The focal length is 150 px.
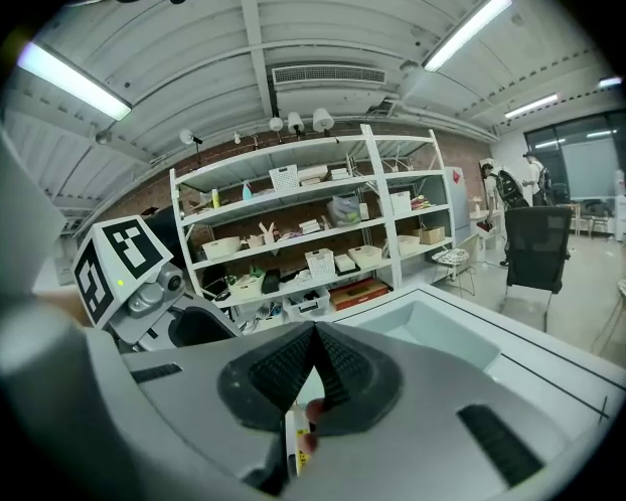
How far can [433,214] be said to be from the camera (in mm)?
1885

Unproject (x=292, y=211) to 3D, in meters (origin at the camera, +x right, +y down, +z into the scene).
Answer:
(-0.273, -0.514, 1.965)

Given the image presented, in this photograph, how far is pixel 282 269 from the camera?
202.1 cm

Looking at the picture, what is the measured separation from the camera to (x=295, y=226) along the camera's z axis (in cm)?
200.1

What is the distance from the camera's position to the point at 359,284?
1889mm

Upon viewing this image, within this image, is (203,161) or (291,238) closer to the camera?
(291,238)

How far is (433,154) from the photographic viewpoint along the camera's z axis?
209.2 cm

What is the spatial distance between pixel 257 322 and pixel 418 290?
1.620m

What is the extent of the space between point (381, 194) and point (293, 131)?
1115 millimetres

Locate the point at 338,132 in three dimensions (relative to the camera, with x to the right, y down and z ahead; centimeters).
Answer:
(37.5, -173.3, 188.0)

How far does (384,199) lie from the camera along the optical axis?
4.506ft

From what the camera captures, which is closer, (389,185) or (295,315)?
(295,315)

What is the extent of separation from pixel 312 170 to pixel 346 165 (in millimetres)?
985

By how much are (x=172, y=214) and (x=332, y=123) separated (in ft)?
6.650

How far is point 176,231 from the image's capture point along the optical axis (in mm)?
1400

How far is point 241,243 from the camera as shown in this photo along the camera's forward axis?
1541 mm

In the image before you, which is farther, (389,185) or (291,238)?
(389,185)
